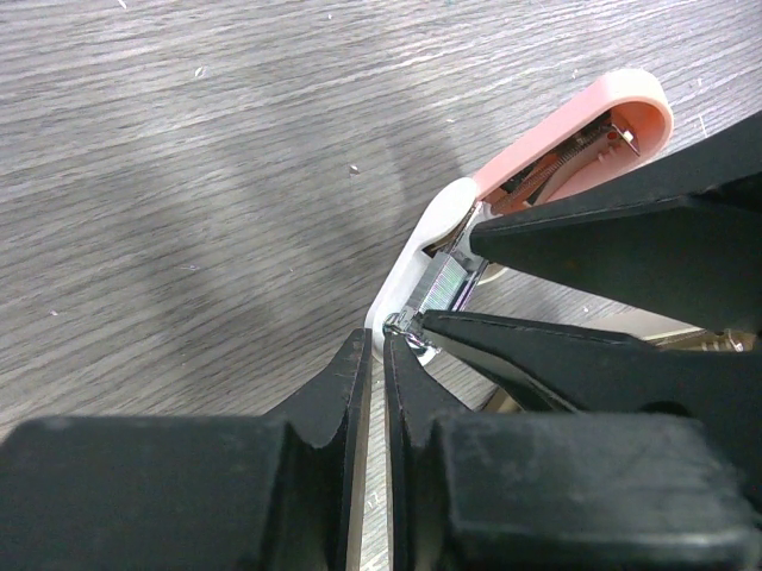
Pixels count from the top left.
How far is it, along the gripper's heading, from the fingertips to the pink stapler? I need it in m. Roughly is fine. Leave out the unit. 0.03
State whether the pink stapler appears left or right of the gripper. right
